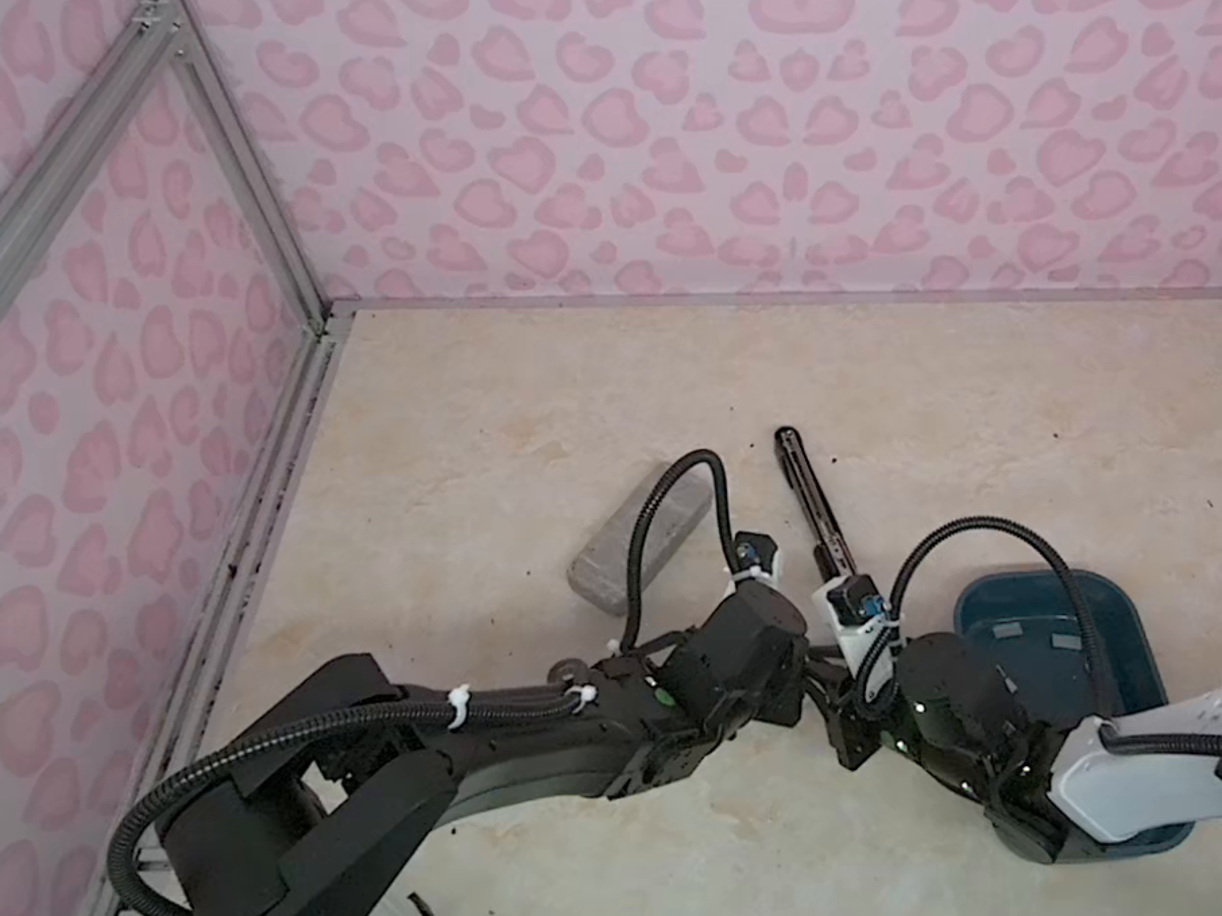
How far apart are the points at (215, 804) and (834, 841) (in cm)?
52.3
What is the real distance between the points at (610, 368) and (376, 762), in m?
0.71
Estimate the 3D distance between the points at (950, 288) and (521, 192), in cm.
53.3
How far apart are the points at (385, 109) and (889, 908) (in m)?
0.90
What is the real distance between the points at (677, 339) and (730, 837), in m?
0.56
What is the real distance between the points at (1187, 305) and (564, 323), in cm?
76.2
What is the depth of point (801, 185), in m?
1.15
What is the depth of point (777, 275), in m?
1.25
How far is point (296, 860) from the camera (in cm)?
44.1
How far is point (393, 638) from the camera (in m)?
0.96
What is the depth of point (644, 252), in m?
1.22
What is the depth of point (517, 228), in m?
1.19
